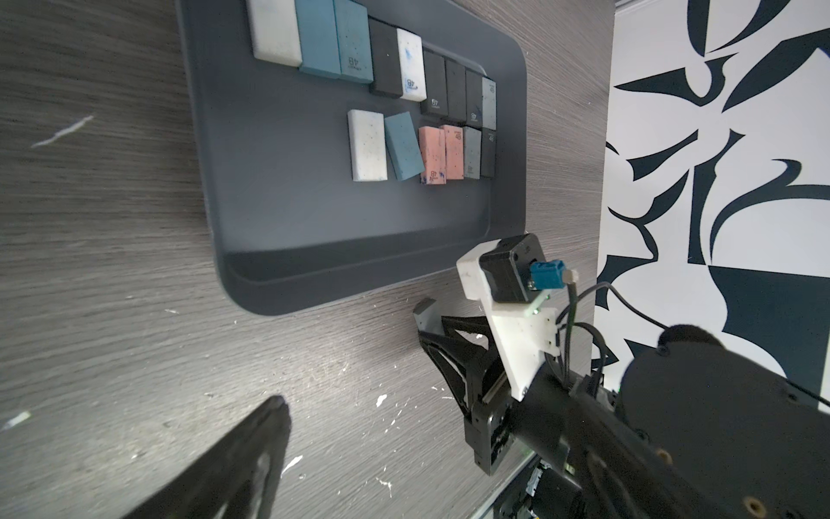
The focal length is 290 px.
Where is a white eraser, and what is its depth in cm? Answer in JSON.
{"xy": [272, 22], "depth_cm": 16.1}
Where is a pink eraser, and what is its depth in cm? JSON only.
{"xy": [454, 136], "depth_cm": 26.5}
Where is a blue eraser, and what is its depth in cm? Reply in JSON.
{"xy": [402, 141], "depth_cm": 22.5}
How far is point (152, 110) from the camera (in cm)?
14.2
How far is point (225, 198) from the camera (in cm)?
16.4
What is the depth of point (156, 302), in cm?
14.9
